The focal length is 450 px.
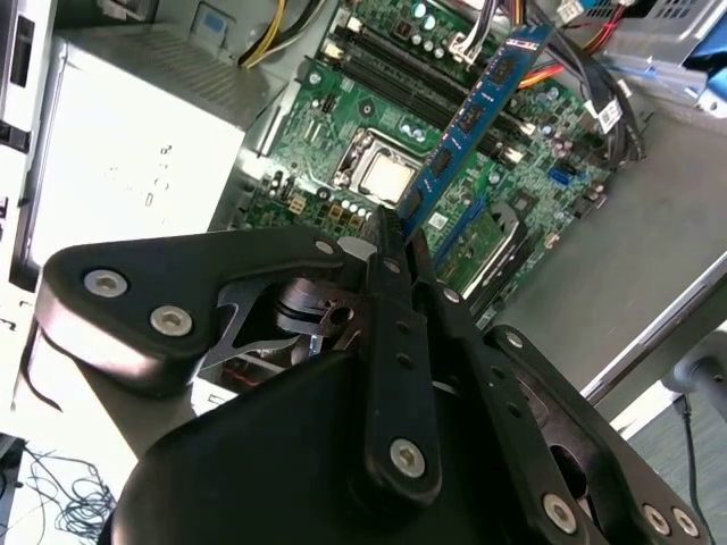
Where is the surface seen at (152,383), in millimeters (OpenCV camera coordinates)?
(-33, 18, 71)

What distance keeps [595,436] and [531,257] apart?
1.022 ft

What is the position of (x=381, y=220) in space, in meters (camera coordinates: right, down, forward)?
(0.007, -0.017, 0.159)

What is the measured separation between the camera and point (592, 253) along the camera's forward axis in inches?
13.47

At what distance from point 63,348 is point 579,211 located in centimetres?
37.1

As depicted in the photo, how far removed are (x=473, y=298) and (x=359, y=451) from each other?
276 millimetres

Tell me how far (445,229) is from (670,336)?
181 mm

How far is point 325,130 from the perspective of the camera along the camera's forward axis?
33.6 centimetres

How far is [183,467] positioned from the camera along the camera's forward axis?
5.7 cm

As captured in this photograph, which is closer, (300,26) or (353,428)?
(353,428)

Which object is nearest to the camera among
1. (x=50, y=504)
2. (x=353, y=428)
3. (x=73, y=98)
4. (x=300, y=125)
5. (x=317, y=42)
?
(x=353, y=428)

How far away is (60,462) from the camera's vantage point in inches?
63.28

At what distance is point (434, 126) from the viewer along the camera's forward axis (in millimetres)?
331

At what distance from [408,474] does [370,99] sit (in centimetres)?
30.3

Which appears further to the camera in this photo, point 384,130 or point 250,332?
point 384,130

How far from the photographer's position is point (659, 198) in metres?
0.305

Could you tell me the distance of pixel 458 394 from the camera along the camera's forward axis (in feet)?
0.313

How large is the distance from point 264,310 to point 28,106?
6.00 inches

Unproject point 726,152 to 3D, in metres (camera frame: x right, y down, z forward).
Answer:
(0.224, -0.071, 0.273)

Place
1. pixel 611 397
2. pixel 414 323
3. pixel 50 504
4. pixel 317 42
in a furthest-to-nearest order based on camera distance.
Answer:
pixel 50 504
pixel 317 42
pixel 611 397
pixel 414 323

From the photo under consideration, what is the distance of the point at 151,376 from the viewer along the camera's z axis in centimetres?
7.0

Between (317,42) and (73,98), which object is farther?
(317,42)

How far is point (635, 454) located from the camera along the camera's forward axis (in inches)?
3.83
